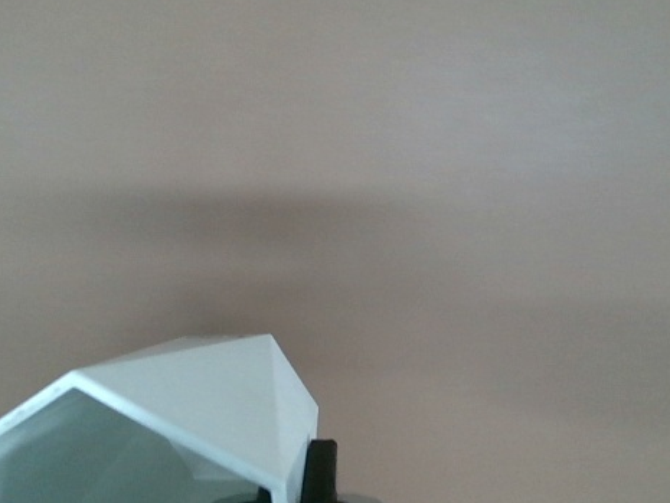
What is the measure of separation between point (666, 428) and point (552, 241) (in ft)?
0.451

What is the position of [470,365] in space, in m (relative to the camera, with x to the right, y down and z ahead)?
(0.083, 0.070, 0.338)

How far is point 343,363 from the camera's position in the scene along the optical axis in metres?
0.344

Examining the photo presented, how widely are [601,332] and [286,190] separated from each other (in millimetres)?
207

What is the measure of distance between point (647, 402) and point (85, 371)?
0.327 meters

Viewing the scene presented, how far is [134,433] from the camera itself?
0.198 metres

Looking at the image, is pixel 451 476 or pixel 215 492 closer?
pixel 215 492

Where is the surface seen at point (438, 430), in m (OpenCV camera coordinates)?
(0.065, 0.112, 0.346)

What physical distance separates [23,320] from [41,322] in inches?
0.47

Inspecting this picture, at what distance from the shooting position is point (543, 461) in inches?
13.50

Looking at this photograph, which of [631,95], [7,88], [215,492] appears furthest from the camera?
[7,88]

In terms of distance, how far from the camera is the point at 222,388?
0.150 metres

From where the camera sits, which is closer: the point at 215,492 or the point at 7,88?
the point at 215,492

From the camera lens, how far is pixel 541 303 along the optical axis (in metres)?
0.330

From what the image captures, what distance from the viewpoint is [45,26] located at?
12.94 inches

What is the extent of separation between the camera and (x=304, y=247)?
1.115ft

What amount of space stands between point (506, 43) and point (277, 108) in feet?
0.436

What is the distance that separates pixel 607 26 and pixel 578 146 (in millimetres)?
64

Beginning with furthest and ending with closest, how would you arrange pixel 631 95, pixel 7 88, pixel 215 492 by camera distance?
pixel 7 88 → pixel 631 95 → pixel 215 492

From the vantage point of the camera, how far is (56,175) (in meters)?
0.343

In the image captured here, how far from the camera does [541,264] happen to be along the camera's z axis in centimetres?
32.7

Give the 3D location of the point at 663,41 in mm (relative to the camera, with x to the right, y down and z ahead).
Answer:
(176, -112, 297)
